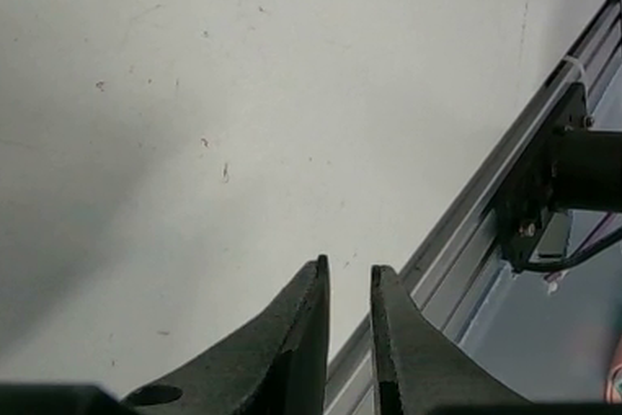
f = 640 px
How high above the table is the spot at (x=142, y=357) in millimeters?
0 mm
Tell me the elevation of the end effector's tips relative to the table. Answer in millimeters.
83 mm
